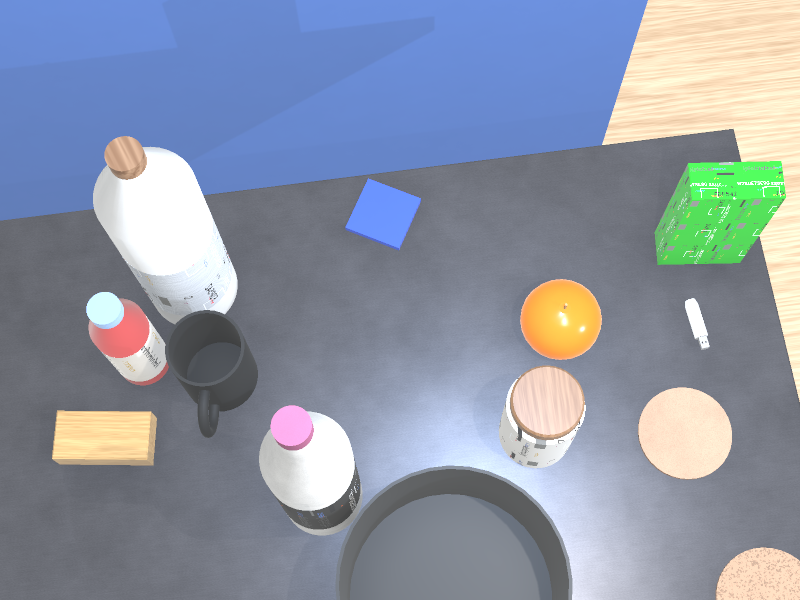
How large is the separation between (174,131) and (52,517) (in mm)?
763

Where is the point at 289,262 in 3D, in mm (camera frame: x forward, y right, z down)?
(1244, -113, -38)

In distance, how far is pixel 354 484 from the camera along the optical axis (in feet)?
3.444

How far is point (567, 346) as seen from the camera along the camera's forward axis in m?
1.153

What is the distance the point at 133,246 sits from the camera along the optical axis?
101.2 centimetres

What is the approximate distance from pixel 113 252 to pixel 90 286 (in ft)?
0.139

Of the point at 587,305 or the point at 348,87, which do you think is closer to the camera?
the point at 587,305

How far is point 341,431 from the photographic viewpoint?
3.252 feet

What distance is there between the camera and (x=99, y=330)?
3.530ft

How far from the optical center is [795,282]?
223.1 centimetres

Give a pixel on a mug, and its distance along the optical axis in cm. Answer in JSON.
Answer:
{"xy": [208, 360], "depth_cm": 120.8}

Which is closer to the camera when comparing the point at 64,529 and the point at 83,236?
the point at 64,529

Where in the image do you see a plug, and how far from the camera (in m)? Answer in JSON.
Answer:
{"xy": [697, 323], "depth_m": 1.203}

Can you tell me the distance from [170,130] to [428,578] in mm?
891

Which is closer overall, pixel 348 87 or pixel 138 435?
pixel 138 435

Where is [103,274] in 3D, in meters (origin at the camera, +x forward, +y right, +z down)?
(1.244, -0.303, -0.026)

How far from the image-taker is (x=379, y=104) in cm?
178.1

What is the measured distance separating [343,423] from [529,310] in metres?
0.212

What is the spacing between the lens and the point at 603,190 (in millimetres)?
1264
